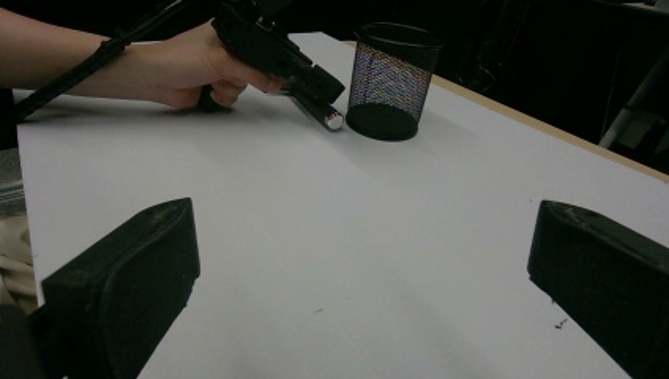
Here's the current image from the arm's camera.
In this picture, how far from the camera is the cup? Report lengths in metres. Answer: 0.308 m
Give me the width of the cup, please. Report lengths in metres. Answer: 0.077 m
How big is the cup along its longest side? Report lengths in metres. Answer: 0.120 m
